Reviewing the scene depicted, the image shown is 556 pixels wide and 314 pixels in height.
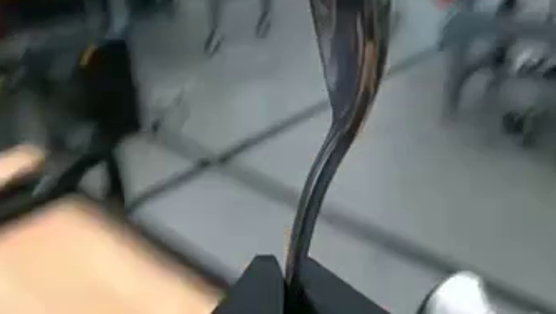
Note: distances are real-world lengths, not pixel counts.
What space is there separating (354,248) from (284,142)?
838 mm

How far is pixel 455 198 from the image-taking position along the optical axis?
2197 millimetres

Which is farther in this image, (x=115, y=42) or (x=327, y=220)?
(x=115, y=42)

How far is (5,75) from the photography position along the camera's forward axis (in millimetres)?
2331

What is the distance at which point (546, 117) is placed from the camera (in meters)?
2.811

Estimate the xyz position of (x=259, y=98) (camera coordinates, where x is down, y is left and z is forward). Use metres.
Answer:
(-0.329, 0.113, 3.089)

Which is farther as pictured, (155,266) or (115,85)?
(115,85)

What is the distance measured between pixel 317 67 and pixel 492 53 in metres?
1.077

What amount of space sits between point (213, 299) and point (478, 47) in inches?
101.63

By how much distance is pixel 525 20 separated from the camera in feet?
7.296

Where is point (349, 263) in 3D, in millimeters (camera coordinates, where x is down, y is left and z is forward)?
(368, -241, 1857)

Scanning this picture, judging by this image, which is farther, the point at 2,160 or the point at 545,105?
the point at 545,105

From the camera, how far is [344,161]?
2.456 metres

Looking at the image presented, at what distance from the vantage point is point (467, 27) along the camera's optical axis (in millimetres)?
2446

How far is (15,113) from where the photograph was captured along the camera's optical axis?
7.612 feet

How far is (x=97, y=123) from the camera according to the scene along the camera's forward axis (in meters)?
2.585

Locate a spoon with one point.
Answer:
(339, 63)

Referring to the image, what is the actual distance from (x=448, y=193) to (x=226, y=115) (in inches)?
49.01
